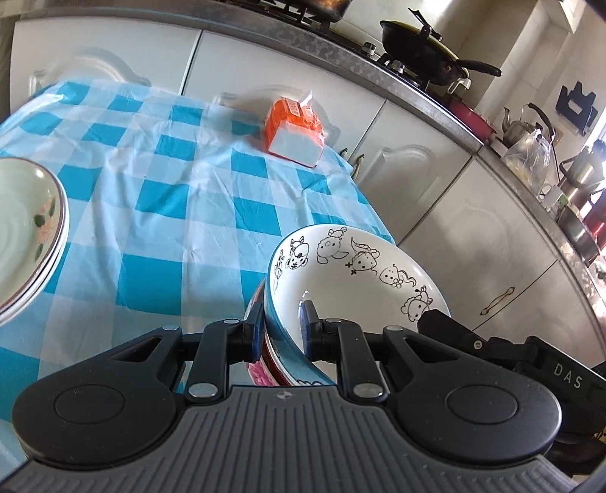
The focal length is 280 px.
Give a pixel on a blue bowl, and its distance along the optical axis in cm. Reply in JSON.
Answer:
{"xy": [352, 281], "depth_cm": 19.8}

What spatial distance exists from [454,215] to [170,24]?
33.96 inches

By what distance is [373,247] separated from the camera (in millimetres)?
198

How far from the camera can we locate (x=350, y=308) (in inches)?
7.65

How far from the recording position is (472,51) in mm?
776

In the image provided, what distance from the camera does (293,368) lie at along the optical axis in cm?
11.9

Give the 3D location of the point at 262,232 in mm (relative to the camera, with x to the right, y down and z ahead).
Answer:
(-32, -10, 311)

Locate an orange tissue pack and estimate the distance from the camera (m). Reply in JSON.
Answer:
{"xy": [294, 131], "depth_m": 0.406}

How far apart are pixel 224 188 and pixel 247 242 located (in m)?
0.08

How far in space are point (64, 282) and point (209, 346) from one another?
181 mm

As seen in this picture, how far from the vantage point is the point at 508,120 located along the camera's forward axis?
0.74m

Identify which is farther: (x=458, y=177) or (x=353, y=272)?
(x=458, y=177)

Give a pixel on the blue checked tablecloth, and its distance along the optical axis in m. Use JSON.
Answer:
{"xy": [170, 197], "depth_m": 0.284}

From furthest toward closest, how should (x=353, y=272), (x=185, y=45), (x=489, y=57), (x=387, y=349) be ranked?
(x=489, y=57) > (x=185, y=45) > (x=353, y=272) > (x=387, y=349)

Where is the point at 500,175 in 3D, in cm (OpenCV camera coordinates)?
(58.8, -18.6, 60.5)

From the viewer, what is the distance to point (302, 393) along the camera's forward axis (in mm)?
59

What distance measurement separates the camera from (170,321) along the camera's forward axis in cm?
20.1

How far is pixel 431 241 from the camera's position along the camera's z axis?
806 mm

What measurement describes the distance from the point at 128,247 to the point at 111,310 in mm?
65

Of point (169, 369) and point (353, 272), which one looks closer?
point (169, 369)
